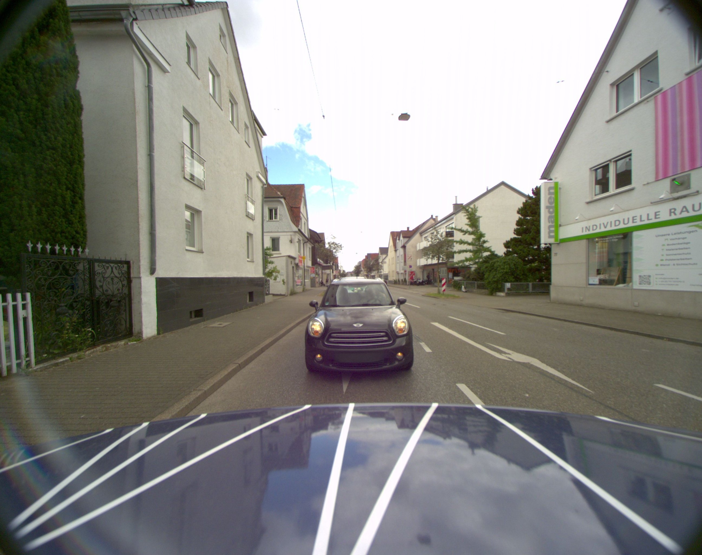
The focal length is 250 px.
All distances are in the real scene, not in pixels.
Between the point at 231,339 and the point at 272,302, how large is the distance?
9827mm

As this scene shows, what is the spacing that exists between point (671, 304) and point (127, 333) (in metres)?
16.0

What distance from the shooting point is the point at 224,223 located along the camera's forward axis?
32.2ft

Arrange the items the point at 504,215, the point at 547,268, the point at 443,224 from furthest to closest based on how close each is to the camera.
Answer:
the point at 443,224 → the point at 504,215 → the point at 547,268

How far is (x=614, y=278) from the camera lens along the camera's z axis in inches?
421

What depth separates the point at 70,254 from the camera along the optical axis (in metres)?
4.61

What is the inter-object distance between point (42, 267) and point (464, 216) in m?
33.1

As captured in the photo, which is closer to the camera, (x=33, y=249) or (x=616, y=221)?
(x=33, y=249)

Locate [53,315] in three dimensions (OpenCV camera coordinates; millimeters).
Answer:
(-5118, 607, 4221)

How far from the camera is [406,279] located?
44.8 meters

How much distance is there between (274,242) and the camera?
23.5 m

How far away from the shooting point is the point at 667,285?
8.33 meters

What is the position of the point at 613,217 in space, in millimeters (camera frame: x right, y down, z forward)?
(10645, -2572, 10071)

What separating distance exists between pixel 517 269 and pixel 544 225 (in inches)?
213

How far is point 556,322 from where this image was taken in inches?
348

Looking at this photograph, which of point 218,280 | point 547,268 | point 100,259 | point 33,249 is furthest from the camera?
point 547,268

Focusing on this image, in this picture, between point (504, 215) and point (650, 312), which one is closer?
point (650, 312)

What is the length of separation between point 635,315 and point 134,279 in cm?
1597

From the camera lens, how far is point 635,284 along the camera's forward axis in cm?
924

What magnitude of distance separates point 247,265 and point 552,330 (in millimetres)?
12405

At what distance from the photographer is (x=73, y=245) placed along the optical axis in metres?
4.62

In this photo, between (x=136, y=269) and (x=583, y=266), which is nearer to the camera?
(x=136, y=269)

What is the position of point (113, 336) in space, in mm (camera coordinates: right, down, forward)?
(-5325, 1248, 5489)
